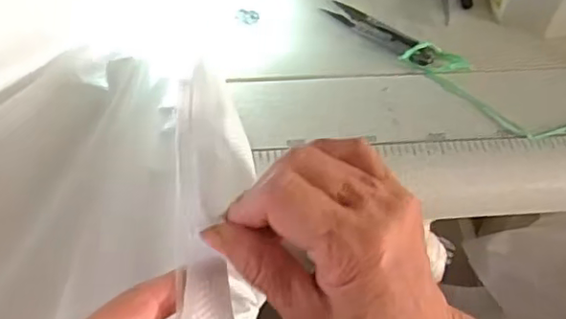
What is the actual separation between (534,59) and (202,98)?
0.27 m

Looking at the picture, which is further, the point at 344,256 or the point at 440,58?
the point at 440,58

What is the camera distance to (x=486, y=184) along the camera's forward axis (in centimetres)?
40.7

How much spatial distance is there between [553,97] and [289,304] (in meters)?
0.30

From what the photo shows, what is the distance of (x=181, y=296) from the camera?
0.24 m

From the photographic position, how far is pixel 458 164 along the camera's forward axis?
412mm

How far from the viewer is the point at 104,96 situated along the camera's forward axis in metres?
0.38

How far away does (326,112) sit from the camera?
1.419 ft

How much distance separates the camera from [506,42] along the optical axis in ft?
1.56

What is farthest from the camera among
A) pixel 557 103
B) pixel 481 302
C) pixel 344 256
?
pixel 481 302

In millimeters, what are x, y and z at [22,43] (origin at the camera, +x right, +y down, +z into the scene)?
(-160, -71, 376)

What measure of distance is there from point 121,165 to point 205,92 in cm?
6.3

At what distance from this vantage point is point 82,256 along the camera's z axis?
1.025ft

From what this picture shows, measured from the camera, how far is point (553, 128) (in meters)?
0.43

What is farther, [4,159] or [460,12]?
[460,12]

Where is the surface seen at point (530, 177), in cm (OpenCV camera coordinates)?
(16.6, 1.2, 41.1)

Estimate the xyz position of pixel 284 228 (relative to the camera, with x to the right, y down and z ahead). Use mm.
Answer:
(1, 26, 229)

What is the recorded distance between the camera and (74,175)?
0.35 m

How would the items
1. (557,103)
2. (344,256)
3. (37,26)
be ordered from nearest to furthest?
1. (344,256)
2. (37,26)
3. (557,103)

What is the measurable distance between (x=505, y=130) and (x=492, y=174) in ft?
0.12

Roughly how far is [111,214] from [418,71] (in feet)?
0.82

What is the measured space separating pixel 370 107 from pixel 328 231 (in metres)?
0.23

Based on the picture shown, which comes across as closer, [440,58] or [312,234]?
[312,234]
